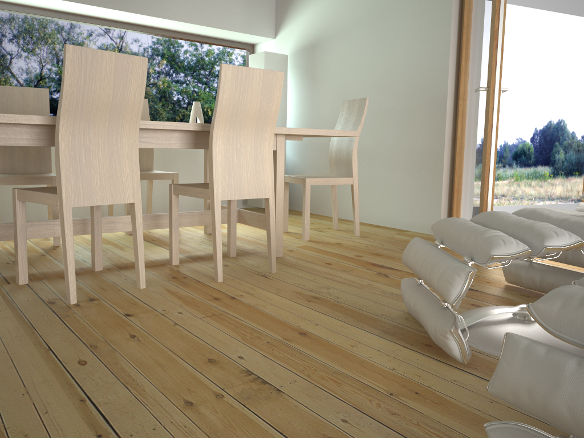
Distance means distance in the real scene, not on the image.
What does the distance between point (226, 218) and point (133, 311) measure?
4.53 ft

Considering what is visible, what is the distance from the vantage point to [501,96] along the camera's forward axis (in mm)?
20195

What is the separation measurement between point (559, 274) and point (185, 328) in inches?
62.5

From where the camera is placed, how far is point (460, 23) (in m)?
3.73

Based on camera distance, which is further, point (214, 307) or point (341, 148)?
point (341, 148)

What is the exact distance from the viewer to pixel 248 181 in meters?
2.51

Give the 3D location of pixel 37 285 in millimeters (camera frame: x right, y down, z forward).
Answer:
(-1153, 370, 2294)

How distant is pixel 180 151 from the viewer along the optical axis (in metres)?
4.83

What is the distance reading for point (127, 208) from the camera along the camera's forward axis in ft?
11.8

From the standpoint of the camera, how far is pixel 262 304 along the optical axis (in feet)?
6.83

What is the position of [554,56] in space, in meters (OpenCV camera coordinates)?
(10.92, -6.13, 21.07)

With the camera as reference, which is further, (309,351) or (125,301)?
(125,301)

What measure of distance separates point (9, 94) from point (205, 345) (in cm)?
266

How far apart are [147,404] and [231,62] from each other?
4761 millimetres

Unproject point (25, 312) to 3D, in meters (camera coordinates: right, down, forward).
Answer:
(-1.01, 0.41, 1.92)

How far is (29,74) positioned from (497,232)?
4196 mm

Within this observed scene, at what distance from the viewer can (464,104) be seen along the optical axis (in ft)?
11.8

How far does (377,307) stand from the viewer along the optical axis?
207cm

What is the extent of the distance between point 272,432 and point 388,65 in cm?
353

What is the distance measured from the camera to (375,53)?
4.26 metres

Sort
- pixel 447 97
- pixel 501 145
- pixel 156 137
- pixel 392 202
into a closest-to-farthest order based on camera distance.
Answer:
1. pixel 156 137
2. pixel 447 97
3. pixel 392 202
4. pixel 501 145

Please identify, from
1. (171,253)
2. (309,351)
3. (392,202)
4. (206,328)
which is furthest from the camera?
(392,202)
